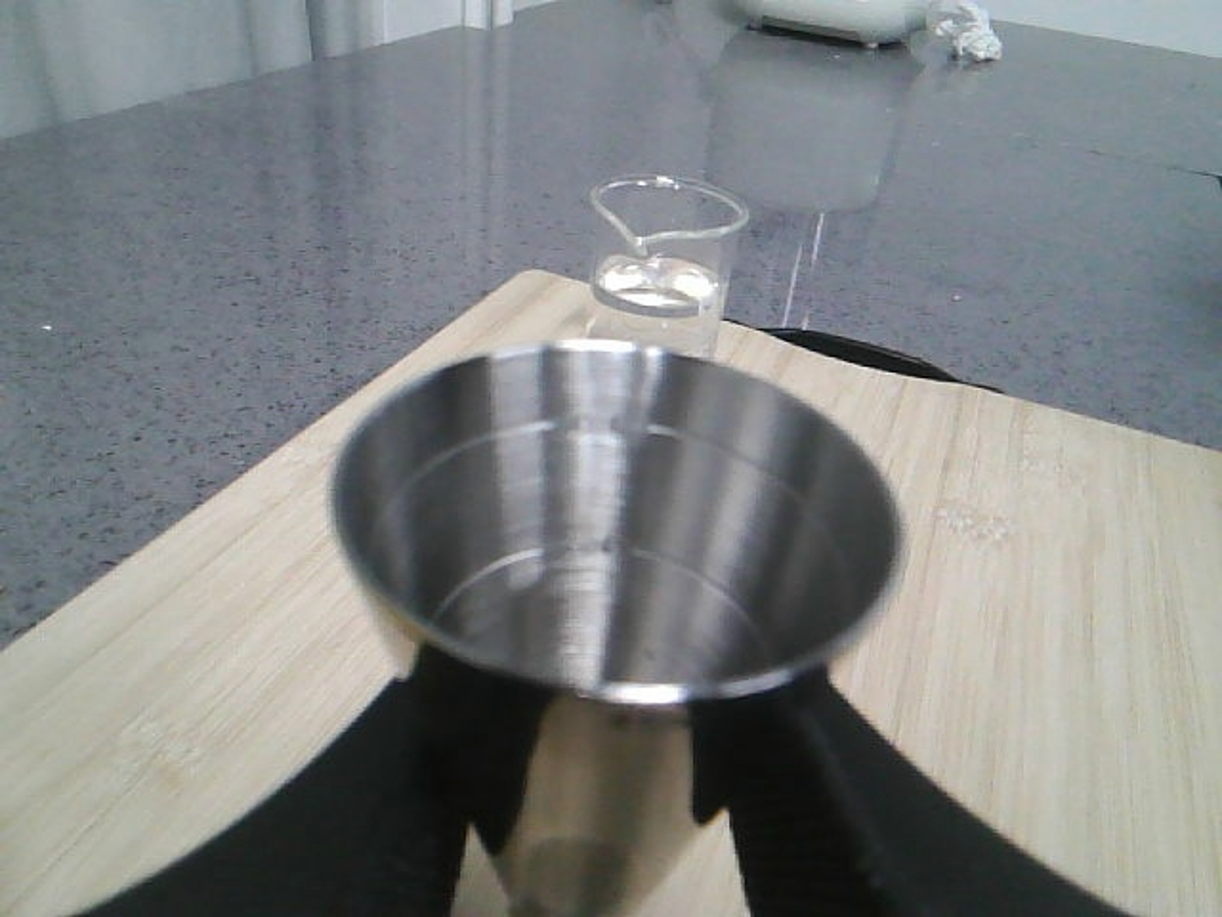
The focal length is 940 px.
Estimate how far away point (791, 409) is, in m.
0.098
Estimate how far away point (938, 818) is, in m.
0.075
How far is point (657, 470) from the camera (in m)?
0.107
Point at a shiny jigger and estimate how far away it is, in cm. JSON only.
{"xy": [621, 539], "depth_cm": 11.1}
